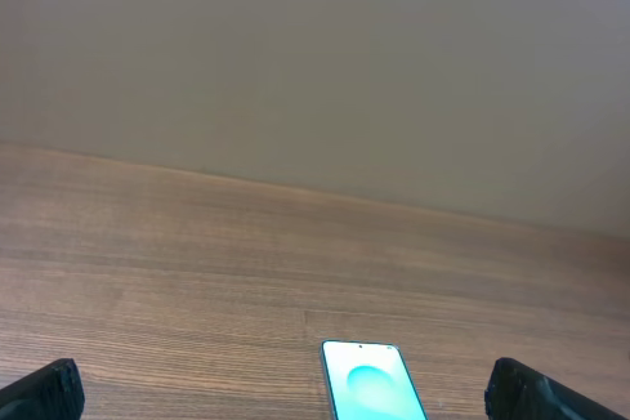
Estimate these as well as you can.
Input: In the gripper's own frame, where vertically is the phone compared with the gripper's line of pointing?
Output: 17.8 cm down.
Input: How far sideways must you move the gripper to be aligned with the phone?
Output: 6.7 cm to the right.
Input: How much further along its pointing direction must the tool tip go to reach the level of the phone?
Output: 13.7 cm.
